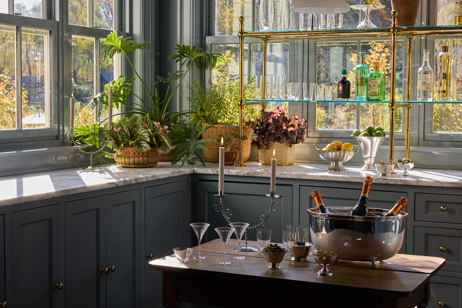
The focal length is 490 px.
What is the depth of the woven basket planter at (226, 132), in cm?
358.8
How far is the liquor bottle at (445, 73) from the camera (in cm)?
323.0
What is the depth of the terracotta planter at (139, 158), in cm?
323.8
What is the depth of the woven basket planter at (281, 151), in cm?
350.4
